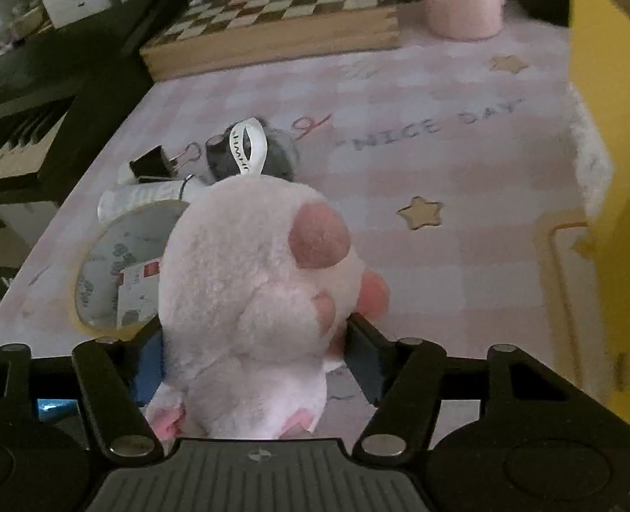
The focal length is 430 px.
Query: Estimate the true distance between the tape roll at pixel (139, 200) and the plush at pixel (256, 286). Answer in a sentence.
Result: They're about 0.176 m apart.
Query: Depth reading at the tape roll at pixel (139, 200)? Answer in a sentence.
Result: The depth is 0.251 m.
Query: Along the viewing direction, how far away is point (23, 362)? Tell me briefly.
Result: Close to 0.071 m.
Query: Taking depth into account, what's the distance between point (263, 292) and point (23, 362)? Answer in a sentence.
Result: They're about 0.060 m apart.
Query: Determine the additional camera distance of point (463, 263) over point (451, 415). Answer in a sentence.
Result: My estimate is 0.057 m.
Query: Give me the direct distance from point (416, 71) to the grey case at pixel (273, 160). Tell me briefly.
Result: ~0.179 m
